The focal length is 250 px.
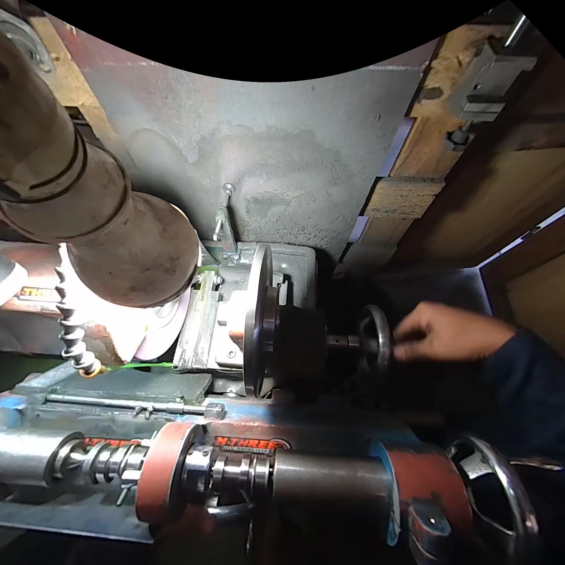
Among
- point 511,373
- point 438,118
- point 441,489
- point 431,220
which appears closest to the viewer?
point 441,489

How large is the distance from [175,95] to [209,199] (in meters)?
0.186

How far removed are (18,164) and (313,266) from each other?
0.506 metres

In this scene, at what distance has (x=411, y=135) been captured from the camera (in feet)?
1.365

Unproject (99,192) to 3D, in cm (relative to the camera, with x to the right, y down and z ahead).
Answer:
(-6.7, -3.3, 9.0)

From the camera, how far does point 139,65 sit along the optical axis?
322 mm

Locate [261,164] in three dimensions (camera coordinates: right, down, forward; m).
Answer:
(-0.038, -0.209, 0.440)

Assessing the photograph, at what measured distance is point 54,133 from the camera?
0.216 ft

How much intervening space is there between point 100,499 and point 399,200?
0.651 metres

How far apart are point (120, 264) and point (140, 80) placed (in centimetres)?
35.4

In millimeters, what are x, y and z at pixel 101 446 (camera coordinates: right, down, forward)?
(-190, 173, 260)

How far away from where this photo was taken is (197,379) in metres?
0.382

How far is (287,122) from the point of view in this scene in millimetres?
370

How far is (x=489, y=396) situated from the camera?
13.02 inches

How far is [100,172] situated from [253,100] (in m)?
0.339

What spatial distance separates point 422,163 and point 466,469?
462 millimetres

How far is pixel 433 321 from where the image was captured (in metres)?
0.316

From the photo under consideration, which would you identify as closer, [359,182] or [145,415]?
[145,415]

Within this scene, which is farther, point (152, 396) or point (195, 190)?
point (195, 190)

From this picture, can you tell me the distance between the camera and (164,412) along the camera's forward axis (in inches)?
12.05

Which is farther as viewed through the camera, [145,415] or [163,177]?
[163,177]

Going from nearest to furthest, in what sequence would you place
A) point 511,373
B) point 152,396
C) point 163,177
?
1. point 511,373
2. point 152,396
3. point 163,177

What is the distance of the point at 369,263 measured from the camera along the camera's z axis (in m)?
0.742
